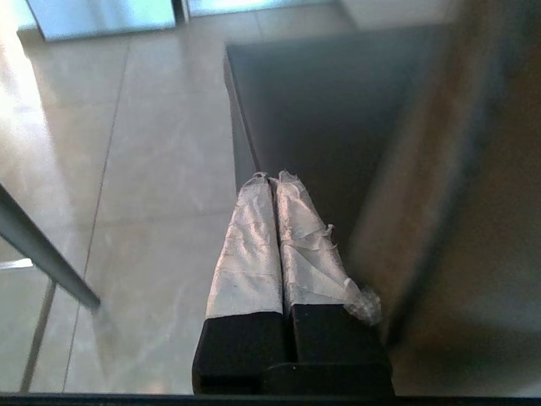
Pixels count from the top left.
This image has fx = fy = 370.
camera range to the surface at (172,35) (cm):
172
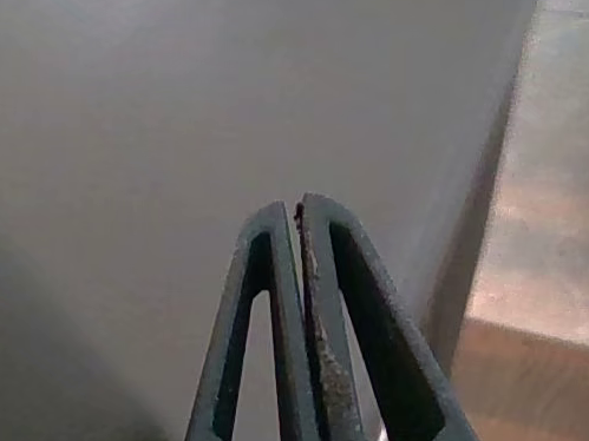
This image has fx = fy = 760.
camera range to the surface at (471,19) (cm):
35
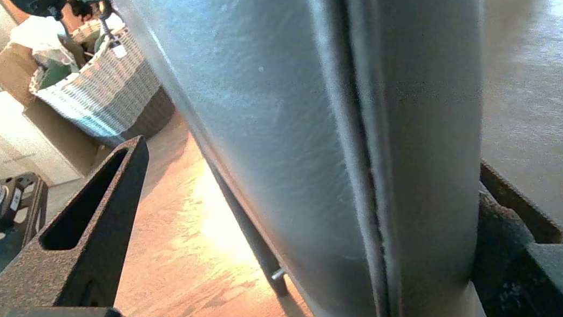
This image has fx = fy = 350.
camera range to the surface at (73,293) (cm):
7
